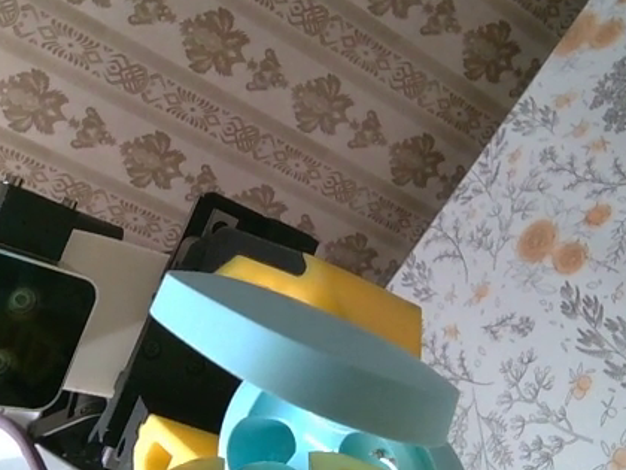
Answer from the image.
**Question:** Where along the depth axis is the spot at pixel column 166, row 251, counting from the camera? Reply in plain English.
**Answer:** Looking through the camera, the spot at pixel column 166, row 251 is about 68.0 cm away.

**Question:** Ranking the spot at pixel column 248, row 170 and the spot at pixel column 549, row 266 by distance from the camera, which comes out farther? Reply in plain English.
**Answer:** As for the spot at pixel column 248, row 170 and the spot at pixel column 549, row 266, the farther away is the spot at pixel column 248, row 170.

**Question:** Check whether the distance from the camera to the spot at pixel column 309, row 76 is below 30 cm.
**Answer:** nope

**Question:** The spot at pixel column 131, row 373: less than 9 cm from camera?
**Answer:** nope

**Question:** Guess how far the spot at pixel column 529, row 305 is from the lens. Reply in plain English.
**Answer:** The spot at pixel column 529, row 305 has a depth from the camera of 49.8 cm.

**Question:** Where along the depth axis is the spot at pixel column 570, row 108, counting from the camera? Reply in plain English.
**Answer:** The spot at pixel column 570, row 108 lies at roughly 55.7 cm from the camera.

